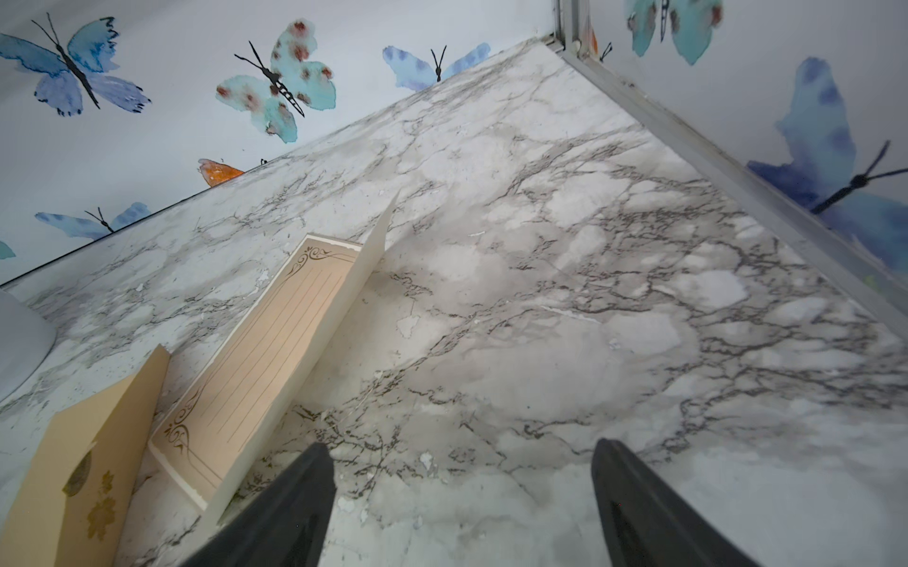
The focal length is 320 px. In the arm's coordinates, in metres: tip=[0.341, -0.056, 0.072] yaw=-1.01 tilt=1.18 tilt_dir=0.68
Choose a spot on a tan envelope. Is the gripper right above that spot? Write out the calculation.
Tan envelope: at (98, 442)
Going straight down, the gripper lands at: (497, 499)
Error right in the image ≈ -0.229 m
Error up in the image ≈ 0.028 m
Image right, in the arm's axes = (cos(yaw), sin(yaw)) = (cos(-1.01), sin(-1.01)) = (0.532, -0.847)
Image up, in the arm's axes = (-sin(yaw), cos(yaw)) = (0.847, 0.532)
Move = error right * image right + error up * image up = -0.229 * (0.532, -0.847) + 0.028 * (0.847, 0.532) = (-0.098, 0.209) m
Target = tip + move = (0.341, -0.056) + (-0.098, 0.209) = (0.243, 0.153) m
Length of the move = sqrt((-0.098)^2 + 0.209^2) = 0.231 m
Lined up (within 0.02 m)? 0.231 >= 0.02, so no
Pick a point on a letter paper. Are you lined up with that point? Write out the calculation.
Letter paper: at (255, 373)
Going straight down, the gripper lands at: (497, 499)
Error right in the image ≈ -0.170 m
Error up in the image ≈ 0.075 m
Image right, in the arm's axes = (cos(yaw), sin(yaw)) = (cos(-1.01), sin(-1.01)) = (0.532, -0.847)
Image up, in the arm's axes = (-sin(yaw), cos(yaw)) = (0.847, 0.532)
Move = error right * image right + error up * image up = -0.170 * (0.532, -0.847) + 0.075 * (0.847, 0.532) = (-0.027, 0.184) m
Target = tip + move = (0.341, -0.056) + (-0.027, 0.184) = (0.314, 0.128) m
Length of the move = sqrt((-0.027)^2 + 0.184^2) = 0.186 m
Lined up (within 0.02 m)? 0.186 >= 0.02, so no
